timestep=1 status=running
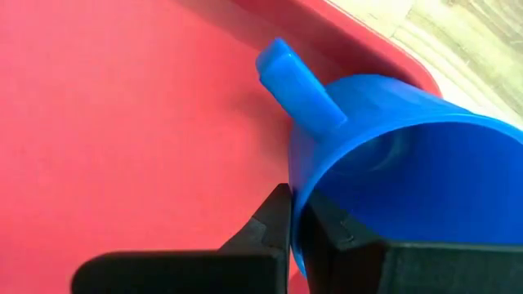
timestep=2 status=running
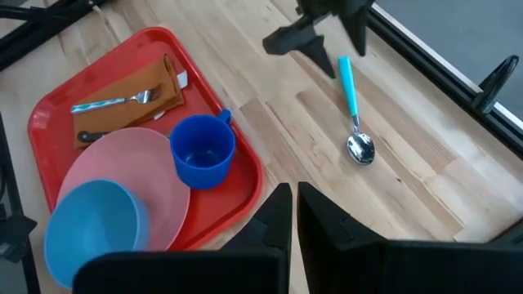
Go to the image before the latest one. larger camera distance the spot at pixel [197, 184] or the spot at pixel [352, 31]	the spot at pixel [197, 184]
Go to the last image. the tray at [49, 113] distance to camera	55.5 cm
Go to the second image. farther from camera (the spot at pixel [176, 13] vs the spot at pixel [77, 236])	the spot at pixel [176, 13]
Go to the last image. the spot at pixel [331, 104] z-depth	44.1 cm
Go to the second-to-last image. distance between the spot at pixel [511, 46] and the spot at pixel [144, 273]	21.8 cm
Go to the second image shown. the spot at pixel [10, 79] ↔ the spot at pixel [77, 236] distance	49.2 cm
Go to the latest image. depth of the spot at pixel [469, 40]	132.0 cm
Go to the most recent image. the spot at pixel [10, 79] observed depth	62.9 cm
